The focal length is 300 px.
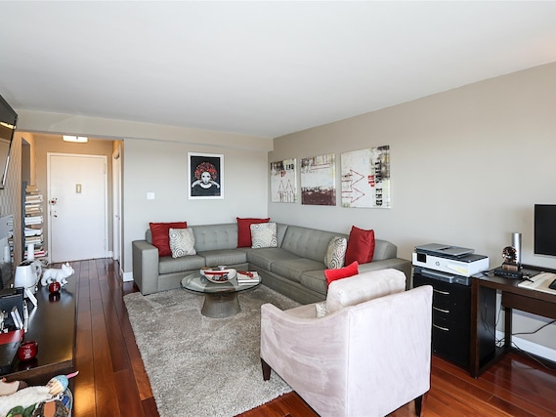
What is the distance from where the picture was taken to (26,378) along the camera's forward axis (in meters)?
1.53

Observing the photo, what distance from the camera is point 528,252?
97.7 inches

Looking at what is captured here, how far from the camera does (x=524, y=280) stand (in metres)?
2.13

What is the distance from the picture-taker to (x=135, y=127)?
14.2ft

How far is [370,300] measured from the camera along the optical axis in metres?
1.66

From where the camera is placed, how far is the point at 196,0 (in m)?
1.59

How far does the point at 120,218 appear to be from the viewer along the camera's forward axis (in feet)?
16.4

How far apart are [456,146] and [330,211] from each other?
1.85 metres

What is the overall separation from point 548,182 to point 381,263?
1493mm

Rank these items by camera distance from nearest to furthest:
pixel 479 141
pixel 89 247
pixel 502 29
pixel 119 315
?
pixel 502 29
pixel 479 141
pixel 119 315
pixel 89 247

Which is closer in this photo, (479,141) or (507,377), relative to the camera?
(507,377)

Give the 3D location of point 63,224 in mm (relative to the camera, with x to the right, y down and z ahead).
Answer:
(-4065, 295, 5731)

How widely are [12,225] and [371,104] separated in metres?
3.88

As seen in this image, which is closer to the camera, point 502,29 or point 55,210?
point 502,29

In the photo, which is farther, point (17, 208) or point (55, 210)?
point (55, 210)

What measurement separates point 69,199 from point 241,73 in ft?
16.2

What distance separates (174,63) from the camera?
2.38 meters

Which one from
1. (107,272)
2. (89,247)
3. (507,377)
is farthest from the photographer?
(89,247)

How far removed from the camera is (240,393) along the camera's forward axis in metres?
2.00

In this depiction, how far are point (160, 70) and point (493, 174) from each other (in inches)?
118

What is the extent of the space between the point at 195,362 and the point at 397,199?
2611 millimetres

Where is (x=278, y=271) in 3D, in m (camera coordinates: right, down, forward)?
(0.01, 0.79, 3.86)

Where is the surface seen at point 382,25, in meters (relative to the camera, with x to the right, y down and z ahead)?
(0.64, -1.11, 1.85)
